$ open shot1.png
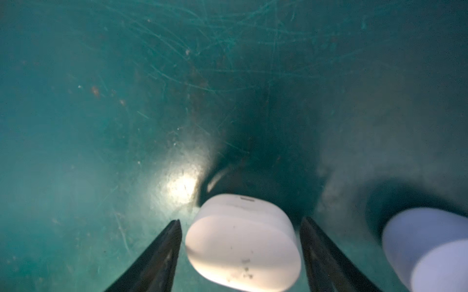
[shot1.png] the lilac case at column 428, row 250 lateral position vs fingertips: right 0.08 m
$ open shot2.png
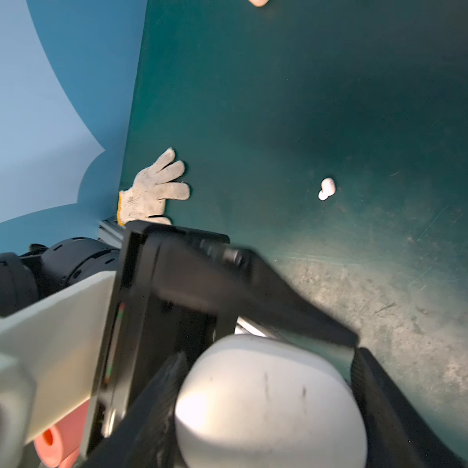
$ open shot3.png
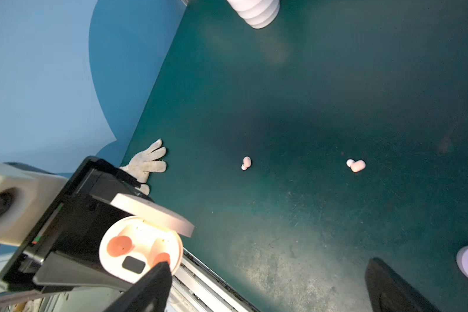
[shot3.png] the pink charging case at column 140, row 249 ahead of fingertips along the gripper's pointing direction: 0.04 m
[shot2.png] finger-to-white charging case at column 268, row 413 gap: 0.02 m
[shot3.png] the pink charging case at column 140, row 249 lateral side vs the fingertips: left
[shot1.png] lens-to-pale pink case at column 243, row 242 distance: 0.08 m
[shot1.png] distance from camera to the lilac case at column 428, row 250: 0.07 m
